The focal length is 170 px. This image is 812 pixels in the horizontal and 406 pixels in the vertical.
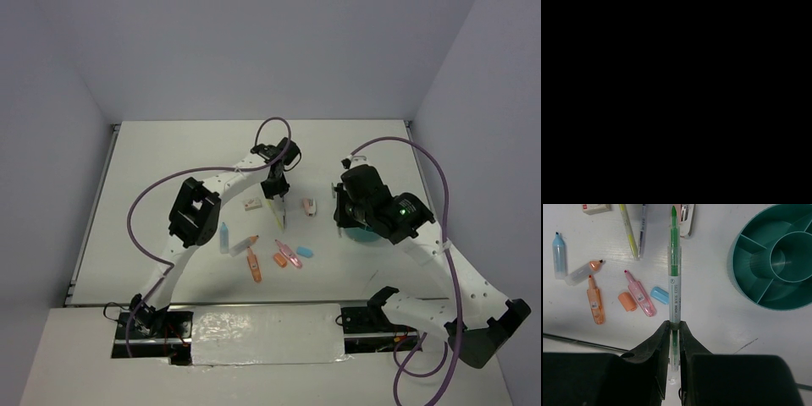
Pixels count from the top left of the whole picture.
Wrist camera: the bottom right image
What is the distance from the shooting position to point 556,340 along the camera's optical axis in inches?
16.28

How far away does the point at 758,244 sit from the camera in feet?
0.752

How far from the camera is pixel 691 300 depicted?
35.2 centimetres

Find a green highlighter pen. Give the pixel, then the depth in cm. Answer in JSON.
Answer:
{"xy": [674, 284], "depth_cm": 12.1}

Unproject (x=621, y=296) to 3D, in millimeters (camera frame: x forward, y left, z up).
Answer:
(358, 130, 16)

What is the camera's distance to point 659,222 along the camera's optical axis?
0.333 metres

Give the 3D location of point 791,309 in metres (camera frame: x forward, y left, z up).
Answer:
(0.239, -0.163, -0.008)

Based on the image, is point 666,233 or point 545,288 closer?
point 666,233

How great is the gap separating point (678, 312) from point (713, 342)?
25.7 cm

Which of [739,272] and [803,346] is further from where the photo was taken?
[803,346]

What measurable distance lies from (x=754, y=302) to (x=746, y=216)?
6.94 inches

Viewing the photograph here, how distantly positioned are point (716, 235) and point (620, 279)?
0.223m

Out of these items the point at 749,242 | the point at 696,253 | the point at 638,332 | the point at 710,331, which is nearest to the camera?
the point at 749,242

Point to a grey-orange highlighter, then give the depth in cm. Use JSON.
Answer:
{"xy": [583, 272], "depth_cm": 36.2}

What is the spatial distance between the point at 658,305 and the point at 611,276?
0.122m

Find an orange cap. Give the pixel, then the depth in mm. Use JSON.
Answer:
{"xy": [627, 300], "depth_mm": 357}

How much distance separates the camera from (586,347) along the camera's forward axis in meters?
0.406

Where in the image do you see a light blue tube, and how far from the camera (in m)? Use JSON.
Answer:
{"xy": [559, 254], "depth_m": 0.365}

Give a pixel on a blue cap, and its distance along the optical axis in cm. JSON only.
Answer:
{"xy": [659, 295], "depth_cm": 34.6}

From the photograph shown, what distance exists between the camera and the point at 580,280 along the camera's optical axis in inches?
14.77

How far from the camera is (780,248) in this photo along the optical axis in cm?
27.9

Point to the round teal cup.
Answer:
(735, 267)

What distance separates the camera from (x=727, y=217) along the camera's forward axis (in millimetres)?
314
